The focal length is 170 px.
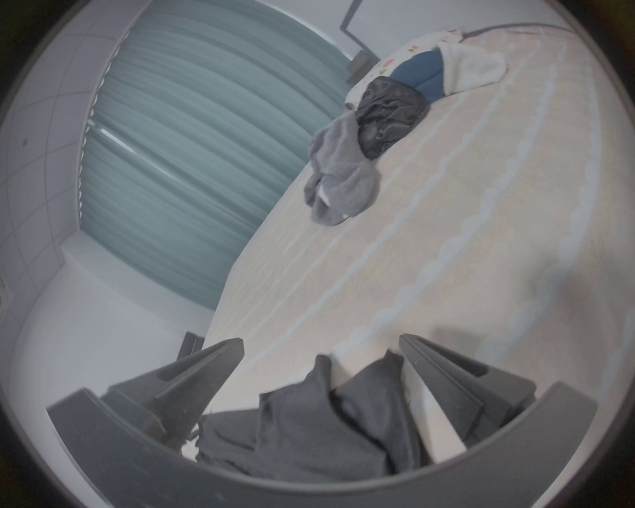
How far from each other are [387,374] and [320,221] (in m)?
0.28

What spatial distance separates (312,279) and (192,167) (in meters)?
1.71

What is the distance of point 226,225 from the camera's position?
1.61 m

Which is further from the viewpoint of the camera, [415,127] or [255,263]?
[255,263]

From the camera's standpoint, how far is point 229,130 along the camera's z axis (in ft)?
3.70

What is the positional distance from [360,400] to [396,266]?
126mm

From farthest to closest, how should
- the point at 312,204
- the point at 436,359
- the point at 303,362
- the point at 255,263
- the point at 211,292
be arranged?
1. the point at 211,292
2. the point at 255,263
3. the point at 312,204
4. the point at 303,362
5. the point at 436,359

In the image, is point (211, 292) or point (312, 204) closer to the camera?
point (312, 204)

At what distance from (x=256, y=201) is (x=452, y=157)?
1579mm

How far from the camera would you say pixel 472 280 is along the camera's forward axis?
9.8cm

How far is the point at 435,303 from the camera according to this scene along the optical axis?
115 millimetres

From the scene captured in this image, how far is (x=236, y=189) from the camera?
56.00 inches

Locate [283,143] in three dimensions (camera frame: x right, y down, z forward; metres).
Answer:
(-0.274, -0.911, 1.250)

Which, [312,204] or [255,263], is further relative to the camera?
[255,263]

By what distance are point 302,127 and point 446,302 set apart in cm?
153.7

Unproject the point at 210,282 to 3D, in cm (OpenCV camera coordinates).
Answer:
(-139.3, 36.6, 200.9)

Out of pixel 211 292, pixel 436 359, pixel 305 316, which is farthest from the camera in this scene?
pixel 211 292

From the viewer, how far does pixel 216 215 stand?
5.069ft

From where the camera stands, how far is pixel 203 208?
1486 mm

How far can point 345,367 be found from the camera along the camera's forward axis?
0.15 metres

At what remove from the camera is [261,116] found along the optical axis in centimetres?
110.6

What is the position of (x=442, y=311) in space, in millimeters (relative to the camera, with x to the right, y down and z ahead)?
(94, 43, 107)

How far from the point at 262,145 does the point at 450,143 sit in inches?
57.48
